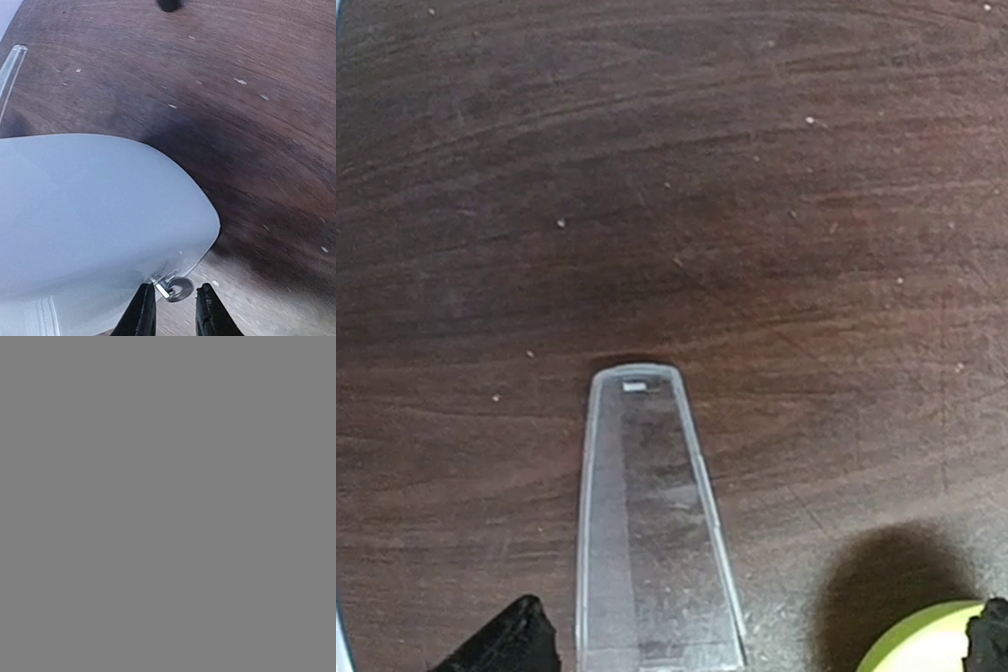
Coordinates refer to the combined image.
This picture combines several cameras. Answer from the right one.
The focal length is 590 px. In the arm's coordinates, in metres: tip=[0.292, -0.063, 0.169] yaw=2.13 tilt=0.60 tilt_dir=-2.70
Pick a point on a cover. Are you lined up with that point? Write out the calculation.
Cover: at (653, 550)
Going straight down, the gripper lands at: (733, 514)
Error right in the image ≈ -0.035 m
Error up in the image ≈ -0.017 m
Image right, in the arm's axes = (cos(yaw), sin(yaw)) = (cos(2.13), sin(2.13)) = (-0.531, 0.848)
Image up, in the arm's axes = (-sin(yaw), cos(yaw)) = (-0.848, -0.531)
Move = error right · image right + error up · image up = -0.035 · (-0.531, 0.848) + (-0.017) · (-0.848, -0.531) = (0.033, -0.021) m
Goal = tip + move = (0.292, -0.063) + (0.033, -0.021) = (0.325, -0.084) m
Length of the move = √(0.033² + (-0.021)²) = 0.039 m
Lined up (within 0.02 m)? 0.039 ≥ 0.02, so no
